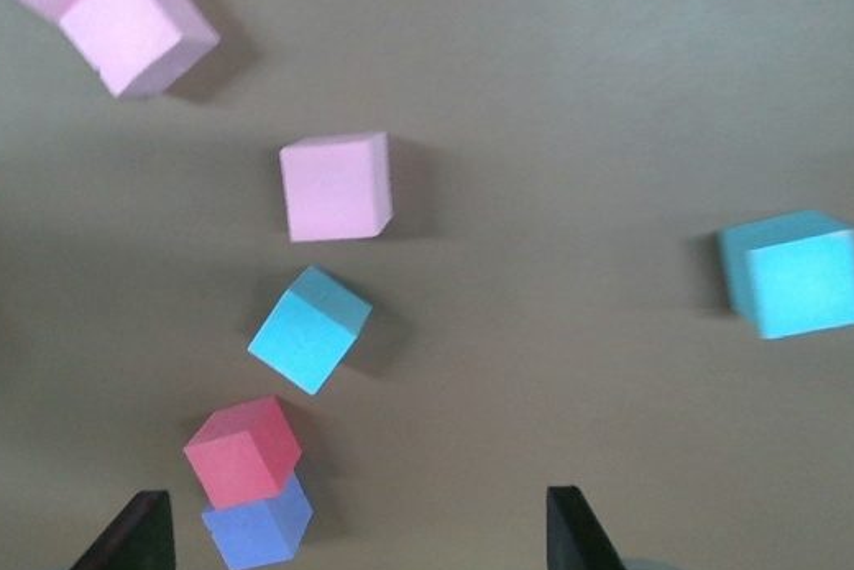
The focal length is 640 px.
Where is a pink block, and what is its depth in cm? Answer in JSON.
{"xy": [335, 176], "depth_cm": 41.0}
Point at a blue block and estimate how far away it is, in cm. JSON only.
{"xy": [790, 263], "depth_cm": 38.4}
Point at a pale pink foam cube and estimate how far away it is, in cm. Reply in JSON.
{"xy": [138, 28], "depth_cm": 40.4}
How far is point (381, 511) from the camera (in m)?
0.547
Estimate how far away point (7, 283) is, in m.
0.533
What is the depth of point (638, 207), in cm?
44.2
